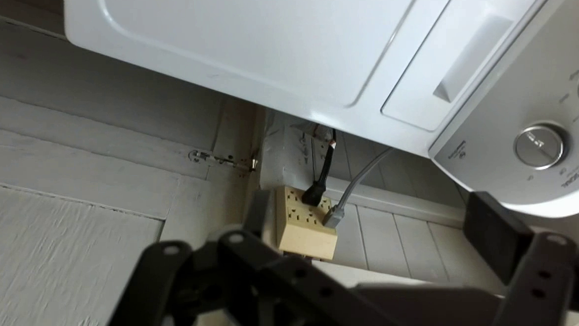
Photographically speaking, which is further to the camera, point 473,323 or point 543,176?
point 543,176

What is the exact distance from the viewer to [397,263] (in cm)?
64.9

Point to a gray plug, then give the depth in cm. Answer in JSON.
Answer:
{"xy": [333, 216], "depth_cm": 52.4}

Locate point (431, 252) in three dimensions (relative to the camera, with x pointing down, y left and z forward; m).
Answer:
(0.174, -0.279, 0.702)

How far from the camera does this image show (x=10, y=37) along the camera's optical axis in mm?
747

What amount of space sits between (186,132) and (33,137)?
9.58 inches

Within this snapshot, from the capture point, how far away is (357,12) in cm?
42.1

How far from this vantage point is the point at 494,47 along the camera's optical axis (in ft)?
1.463

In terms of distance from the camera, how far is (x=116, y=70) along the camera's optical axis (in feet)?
2.586

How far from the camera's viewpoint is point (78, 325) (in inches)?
16.35

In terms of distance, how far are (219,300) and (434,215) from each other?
2.376ft

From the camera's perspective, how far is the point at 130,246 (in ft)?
1.664

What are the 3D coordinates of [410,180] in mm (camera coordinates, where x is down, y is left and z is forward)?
(42, -291, 867)

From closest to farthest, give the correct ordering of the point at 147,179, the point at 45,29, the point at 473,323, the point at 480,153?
1. the point at 473,323
2. the point at 480,153
3. the point at 147,179
4. the point at 45,29

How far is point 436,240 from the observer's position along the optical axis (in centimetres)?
73.4

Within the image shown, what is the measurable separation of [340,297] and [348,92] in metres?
0.429

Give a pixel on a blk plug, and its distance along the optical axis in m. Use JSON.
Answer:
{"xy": [315, 194], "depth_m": 0.546}

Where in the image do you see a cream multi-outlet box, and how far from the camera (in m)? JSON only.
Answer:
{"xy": [307, 238], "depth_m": 0.518}

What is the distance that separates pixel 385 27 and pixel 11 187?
0.540 m

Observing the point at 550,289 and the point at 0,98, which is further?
the point at 0,98
